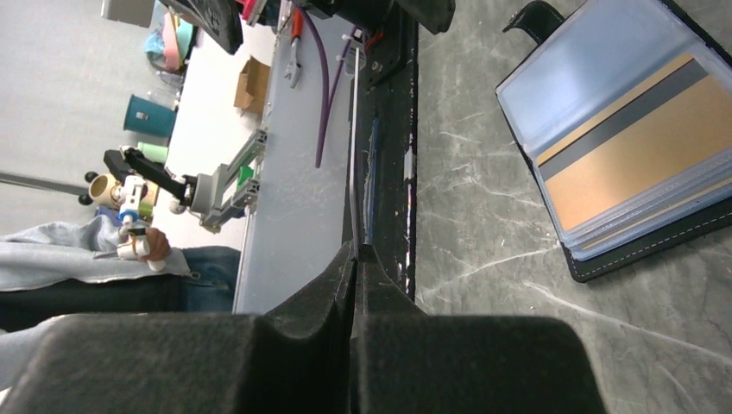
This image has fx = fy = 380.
The distance from the surface at x=708, y=144 to the surface at x=0, y=155 is 3039 millimetres.
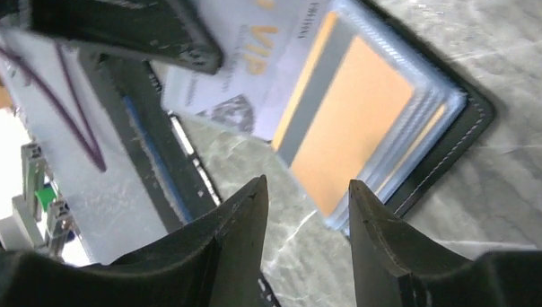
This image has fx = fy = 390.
The distance from the surface at x=68, y=5 to the surface at x=151, y=26 is 34 millimetres.
